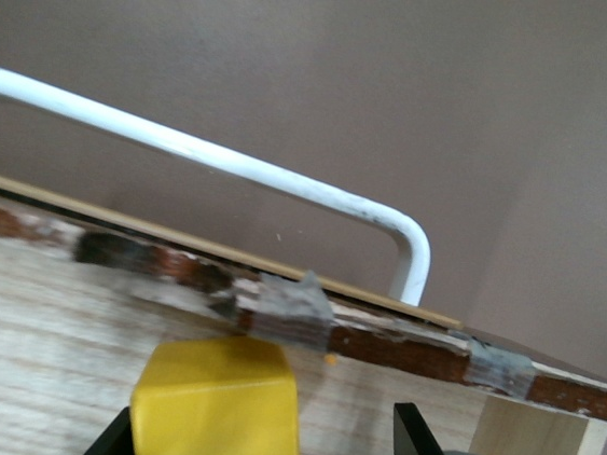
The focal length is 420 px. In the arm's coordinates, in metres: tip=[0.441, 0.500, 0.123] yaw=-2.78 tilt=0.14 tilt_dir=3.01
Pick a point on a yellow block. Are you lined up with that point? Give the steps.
Yellow block: at (216, 415)
Spot straight below the gripper: (271, 412)
Offset right in the image ≈ -0.018 m
Offset up in the image ≈ 0.023 m
Image right, in the arm's axes = (cos(yaw), sin(yaw)) = (cos(-2.78), sin(-2.78)) = (-0.935, -0.354)
Image up, in the arm's axes = (-sin(yaw), cos(yaw)) = (0.354, -0.935)
Move = offset right × image right + offset up × image up = -0.018 × (-0.935, -0.354) + 0.023 × (0.354, -0.935) = (0.025, -0.015) m
New position = tip + move = (0.441, 0.500) + (0.025, -0.015) = (0.466, 0.485) m
Length of the move = √(0.025² + (-0.015)²) = 0.029 m
Lined up (within 0.02 m)? 0.029 ≥ 0.02, so no
